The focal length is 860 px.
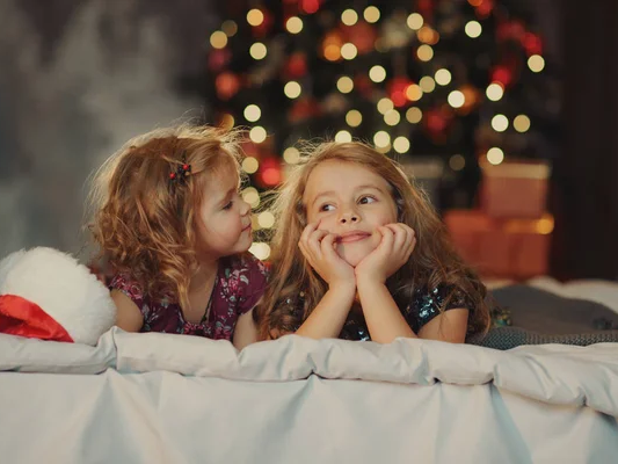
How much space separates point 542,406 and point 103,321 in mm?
702

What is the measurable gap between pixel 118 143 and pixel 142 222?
332 cm

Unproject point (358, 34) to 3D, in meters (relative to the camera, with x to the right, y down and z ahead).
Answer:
(0.28, -1.12, 4.85)

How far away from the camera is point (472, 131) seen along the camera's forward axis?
5.15m

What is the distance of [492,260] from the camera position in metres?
4.92

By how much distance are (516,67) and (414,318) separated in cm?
351

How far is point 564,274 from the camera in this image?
5376 mm

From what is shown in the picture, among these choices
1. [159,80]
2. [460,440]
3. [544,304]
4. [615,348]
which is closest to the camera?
[460,440]

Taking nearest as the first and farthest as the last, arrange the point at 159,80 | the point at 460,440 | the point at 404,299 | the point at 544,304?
the point at 460,440 → the point at 404,299 → the point at 544,304 → the point at 159,80

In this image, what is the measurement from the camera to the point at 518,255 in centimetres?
490

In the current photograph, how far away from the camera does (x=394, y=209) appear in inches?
69.2

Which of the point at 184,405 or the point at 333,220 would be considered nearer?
the point at 184,405

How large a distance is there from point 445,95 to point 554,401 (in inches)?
148

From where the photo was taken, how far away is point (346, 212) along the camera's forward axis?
65.9 inches

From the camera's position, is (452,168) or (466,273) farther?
(452,168)

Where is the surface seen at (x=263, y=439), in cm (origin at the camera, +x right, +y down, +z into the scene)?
(-7, 30, 125)

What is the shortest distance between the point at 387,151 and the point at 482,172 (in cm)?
66

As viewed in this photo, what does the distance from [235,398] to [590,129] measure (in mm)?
4566

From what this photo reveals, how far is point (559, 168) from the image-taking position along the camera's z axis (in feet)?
18.5

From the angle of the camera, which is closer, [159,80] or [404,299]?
[404,299]

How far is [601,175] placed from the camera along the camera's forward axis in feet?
17.1

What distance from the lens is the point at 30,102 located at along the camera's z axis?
4.71 metres

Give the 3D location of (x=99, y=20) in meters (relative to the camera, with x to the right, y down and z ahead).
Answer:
(-1.19, -1.20, 4.88)
